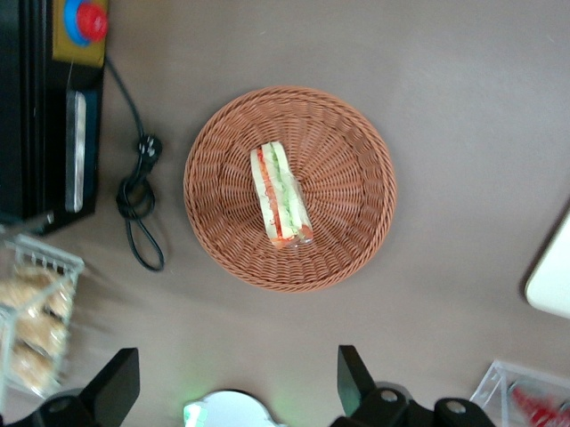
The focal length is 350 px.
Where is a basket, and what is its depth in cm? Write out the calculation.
Pixel: (347, 142)
Endpoints: (183, 189), (396, 189)
Apparent size = 396 - 183 = 213 px
Physical size ≈ 29.2 cm
Distance = focal length · physical size / apparent size = 350 · 29.2 / 213 = 48.0 cm
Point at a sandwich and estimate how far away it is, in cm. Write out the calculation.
Pixel: (280, 196)
Endpoints: (259, 200), (299, 188)
Apparent size = √((299 - 259)² + (200 - 188)²) = 42 px
Physical size ≈ 5.4 cm
Distance = focal length · physical size / apparent size = 350 · 5.4 / 42 = 45.0 cm
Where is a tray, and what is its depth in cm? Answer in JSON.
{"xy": [552, 276], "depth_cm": 52.8}
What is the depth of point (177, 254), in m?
0.582
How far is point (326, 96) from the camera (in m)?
0.433
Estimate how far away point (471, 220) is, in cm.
51.8
